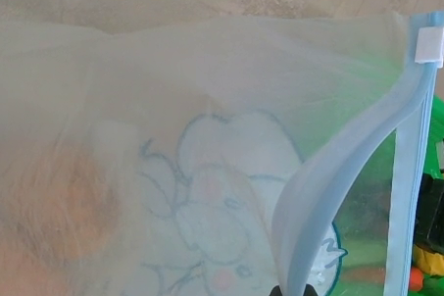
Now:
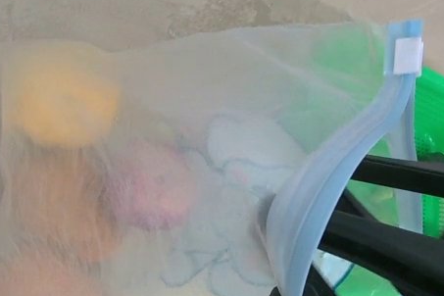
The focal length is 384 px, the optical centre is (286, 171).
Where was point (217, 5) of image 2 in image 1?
[253, 15]
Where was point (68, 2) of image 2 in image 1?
out of view
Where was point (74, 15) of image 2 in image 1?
[121, 2]
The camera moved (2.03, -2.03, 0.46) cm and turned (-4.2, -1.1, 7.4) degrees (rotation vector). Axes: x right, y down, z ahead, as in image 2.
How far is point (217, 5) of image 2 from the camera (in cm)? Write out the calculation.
Match in image 1: (253, 15)
Lens distortion: small
Corrected for the turn = (253, 15) rotated by (4.2, 1.1, -7.4) degrees = (237, -13)
Shift in x = 237 - 217 = 20 px
Pixels from centre = 237 - 286 = -49 px
Depth = (focal length · move right - pixels from centre · move ahead) / shift = (384 · 2.03 - (-49) · 0.46) / 20 = (779.52 - (-22.54)) / 20 = 802.06 / 20 = 40.1 cm
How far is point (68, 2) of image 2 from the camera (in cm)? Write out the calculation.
Match in image 1: out of view, so can't triangulate
Depth by eye ≈ 30.9 cm
